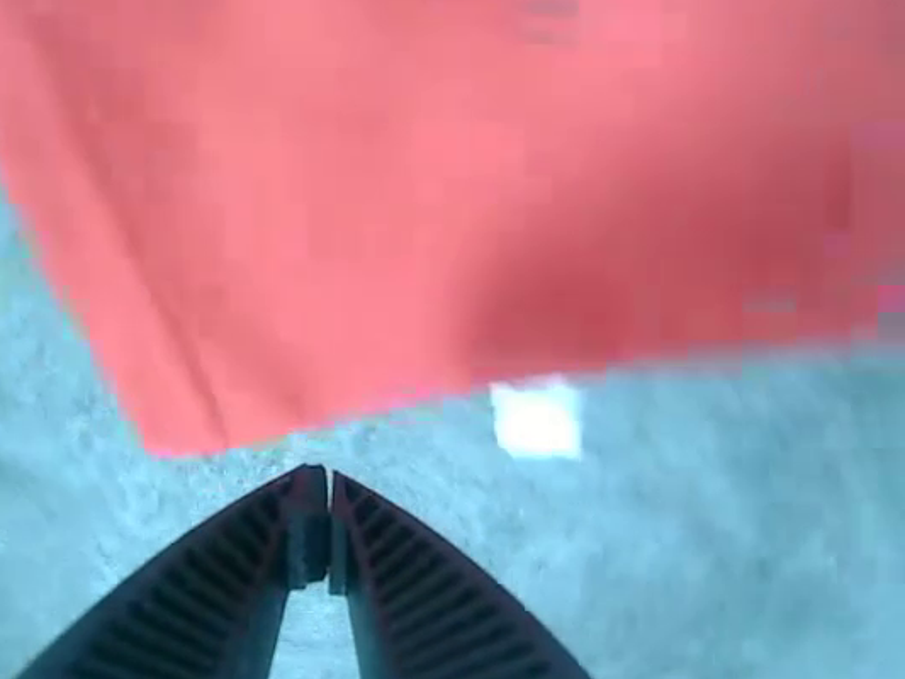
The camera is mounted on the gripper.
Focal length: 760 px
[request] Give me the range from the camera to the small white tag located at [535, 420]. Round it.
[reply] 19 centimeters.
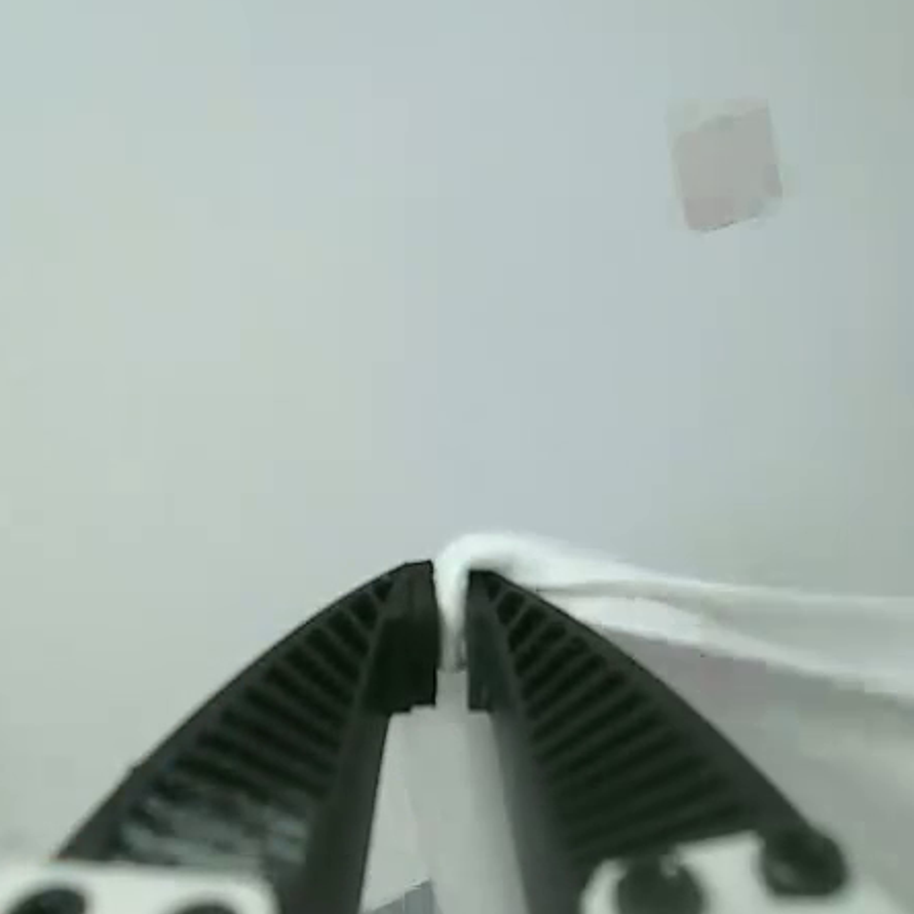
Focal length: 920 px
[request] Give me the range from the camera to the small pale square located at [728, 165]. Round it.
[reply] 51 centimeters.
